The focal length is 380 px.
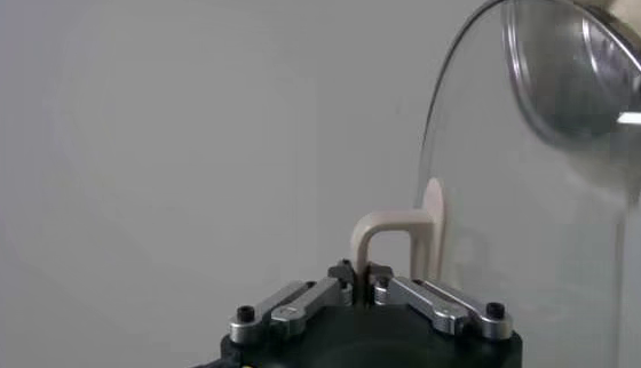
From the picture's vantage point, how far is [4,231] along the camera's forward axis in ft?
2.291

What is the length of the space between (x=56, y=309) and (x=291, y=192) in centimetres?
50.1

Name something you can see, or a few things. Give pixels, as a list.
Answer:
- cover [519, 231]

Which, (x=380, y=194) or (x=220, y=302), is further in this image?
(x=220, y=302)

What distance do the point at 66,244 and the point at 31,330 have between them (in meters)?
0.193

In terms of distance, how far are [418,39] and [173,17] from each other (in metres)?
0.379

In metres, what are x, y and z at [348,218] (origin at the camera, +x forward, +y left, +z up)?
(0.599, -0.045, -0.055)

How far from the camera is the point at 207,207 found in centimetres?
64.0

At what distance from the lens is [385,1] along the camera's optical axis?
1.755 ft

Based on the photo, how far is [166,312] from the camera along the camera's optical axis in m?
0.684

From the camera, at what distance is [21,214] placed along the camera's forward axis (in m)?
0.689

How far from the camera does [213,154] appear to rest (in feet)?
2.043

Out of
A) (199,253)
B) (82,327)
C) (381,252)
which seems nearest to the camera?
(381,252)

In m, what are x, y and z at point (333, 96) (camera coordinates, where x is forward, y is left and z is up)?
(0.572, -0.020, 0.133)

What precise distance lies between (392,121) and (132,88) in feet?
1.393

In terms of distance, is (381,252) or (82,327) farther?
(82,327)

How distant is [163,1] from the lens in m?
0.592

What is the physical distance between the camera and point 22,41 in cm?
64.0
